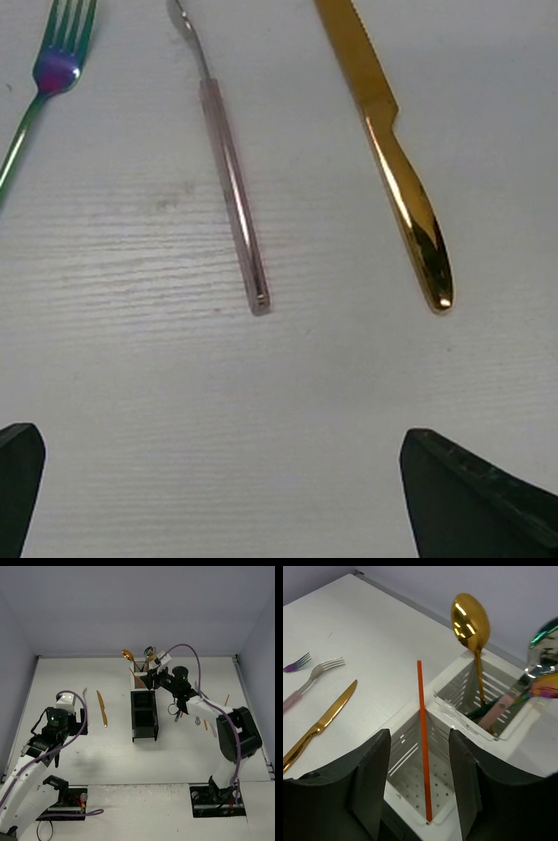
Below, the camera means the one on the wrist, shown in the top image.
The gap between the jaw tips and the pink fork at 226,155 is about 20 centimetres.
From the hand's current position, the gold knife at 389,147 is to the right.
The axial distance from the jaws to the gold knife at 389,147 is 20 centimetres.
